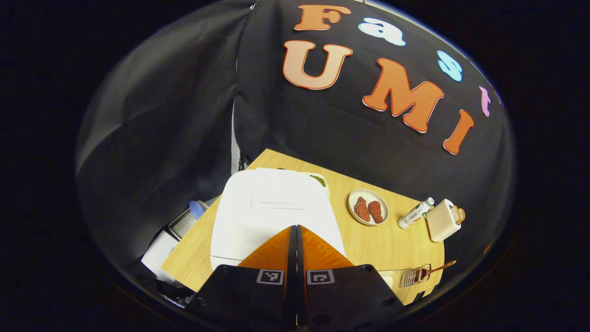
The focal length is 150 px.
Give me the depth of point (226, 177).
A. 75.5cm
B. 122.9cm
B
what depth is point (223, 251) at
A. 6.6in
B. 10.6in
A
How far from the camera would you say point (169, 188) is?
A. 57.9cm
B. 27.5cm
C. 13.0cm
A
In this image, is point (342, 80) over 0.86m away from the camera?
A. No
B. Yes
A
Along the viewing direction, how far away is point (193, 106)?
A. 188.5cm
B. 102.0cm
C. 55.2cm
C
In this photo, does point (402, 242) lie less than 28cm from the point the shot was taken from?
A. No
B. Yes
A
